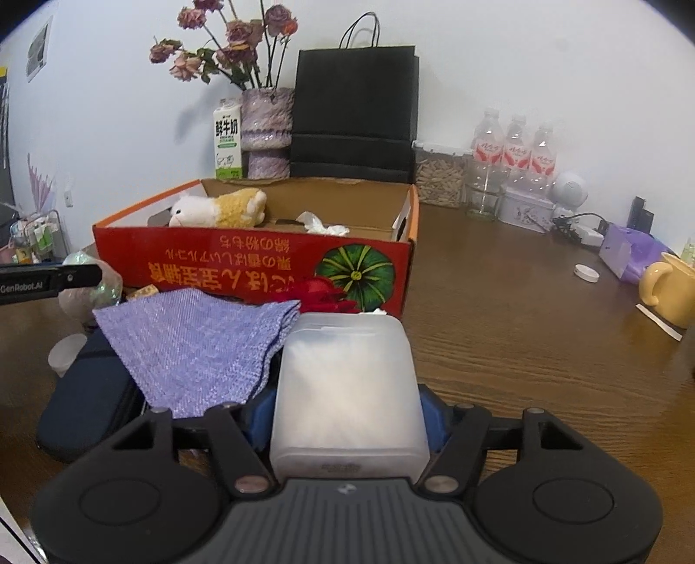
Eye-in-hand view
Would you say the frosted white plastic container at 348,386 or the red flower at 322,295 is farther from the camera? The red flower, I'd say.
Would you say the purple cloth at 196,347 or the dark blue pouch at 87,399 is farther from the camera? The purple cloth, I'd say.
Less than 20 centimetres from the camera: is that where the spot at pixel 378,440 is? yes
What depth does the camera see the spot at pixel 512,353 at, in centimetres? The spot at pixel 512,353 sits about 23.1 centimetres away.
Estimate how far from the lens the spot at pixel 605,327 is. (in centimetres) Looks like 26.5 centimetres.
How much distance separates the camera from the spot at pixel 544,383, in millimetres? 202 millimetres or so.
